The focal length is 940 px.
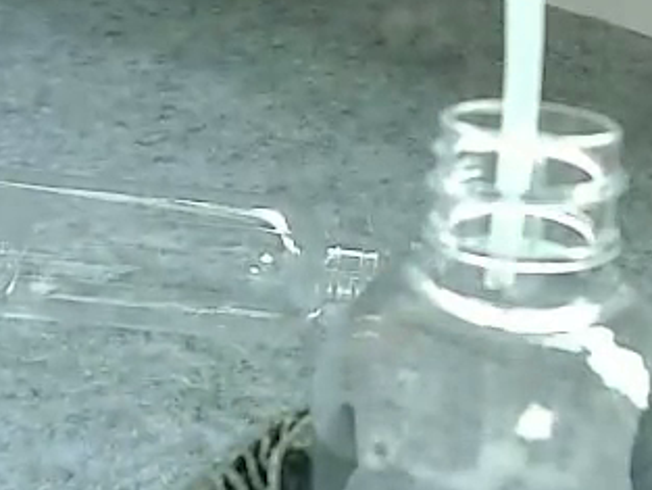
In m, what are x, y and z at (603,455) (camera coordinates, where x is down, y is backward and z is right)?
(0.022, -0.094, 0.028)

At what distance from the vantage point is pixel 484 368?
9.5cm

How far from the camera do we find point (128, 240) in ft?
1.042

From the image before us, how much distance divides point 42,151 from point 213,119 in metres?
0.061

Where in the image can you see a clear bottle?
[500,428]

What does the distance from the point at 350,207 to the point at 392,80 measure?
0.094 metres

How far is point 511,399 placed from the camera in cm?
9.4

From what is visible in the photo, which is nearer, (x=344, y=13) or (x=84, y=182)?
(x=84, y=182)

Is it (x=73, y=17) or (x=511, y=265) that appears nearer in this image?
(x=511, y=265)

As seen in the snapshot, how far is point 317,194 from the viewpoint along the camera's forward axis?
13.28 inches

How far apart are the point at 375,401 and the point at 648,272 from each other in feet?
0.741

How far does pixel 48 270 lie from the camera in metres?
0.306

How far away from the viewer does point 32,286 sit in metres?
0.300

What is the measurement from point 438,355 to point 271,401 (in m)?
0.169

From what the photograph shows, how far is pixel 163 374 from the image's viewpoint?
0.271m

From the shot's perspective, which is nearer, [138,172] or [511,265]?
[511,265]

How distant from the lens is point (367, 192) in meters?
0.339

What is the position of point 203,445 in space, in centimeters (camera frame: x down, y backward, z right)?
(5.1, -25.0, -3.1)
